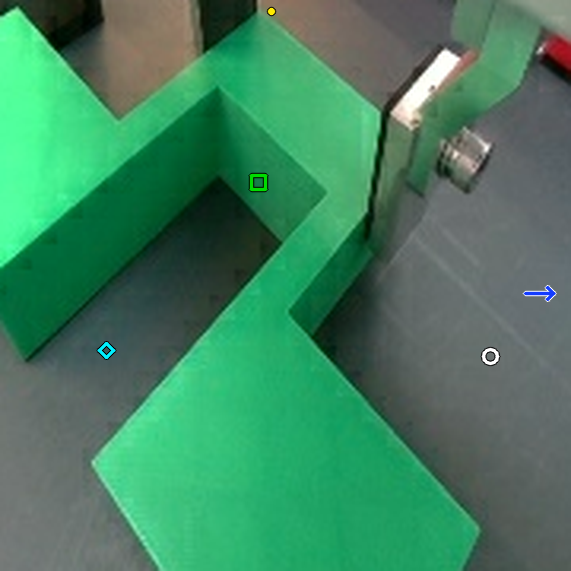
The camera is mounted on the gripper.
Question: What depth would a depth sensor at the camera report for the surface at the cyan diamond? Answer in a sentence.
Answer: It's roughly 0.14 metres from the lens.

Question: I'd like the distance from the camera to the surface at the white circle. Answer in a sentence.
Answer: I'd estimate 0.15 metres.

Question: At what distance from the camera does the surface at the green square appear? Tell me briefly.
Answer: Roughly 0.16 metres.

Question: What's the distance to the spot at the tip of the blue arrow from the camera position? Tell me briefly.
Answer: Around 0.16 metres.

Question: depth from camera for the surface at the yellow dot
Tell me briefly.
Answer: 0.20 metres from the camera.

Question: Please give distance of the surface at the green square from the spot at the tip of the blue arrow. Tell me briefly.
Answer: Approximately 0.10 metres.

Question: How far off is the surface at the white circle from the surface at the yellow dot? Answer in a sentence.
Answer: The distance is about 0.13 metres.

